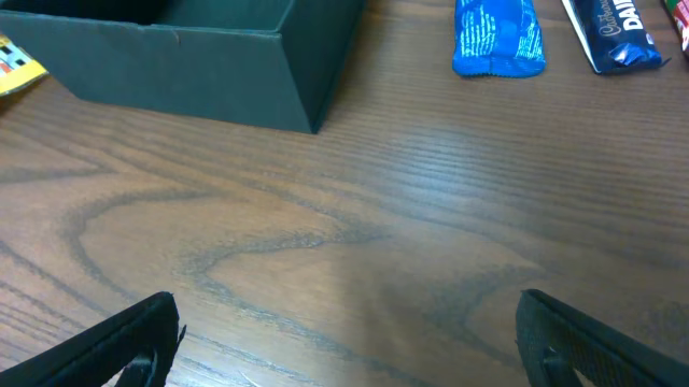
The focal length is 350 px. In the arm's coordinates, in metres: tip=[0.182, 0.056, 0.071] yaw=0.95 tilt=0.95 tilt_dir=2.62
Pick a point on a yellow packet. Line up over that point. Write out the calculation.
Yellow packet: pixel (23, 70)
Going straight down, the gripper lands at: (365, 350)
Gap right in the image ≈ -0.285 m
Gap up in the image ≈ 0.219 m
Image right, in the arm's axes = (cos(yaw), sin(yaw)) = (cos(0.95), sin(0.95)) = (0.582, 0.813)
Image up, in the arm's axes = (-sin(yaw), cos(yaw)) = (-0.813, 0.582)
Move = gap right * image right + gap up * image up = -0.285 * (0.582, 0.813) + 0.219 * (-0.813, 0.582) = (-0.344, -0.104) m
Goal = tip + move = (0.182, 0.056) + (-0.344, -0.104) = (-0.162, -0.048) m
Length of the move = sqrt((-0.344)^2 + (-0.104)^2) = 0.359 m
Lined up before the move (within 0.02 m)? 0.359 >= 0.02, so no
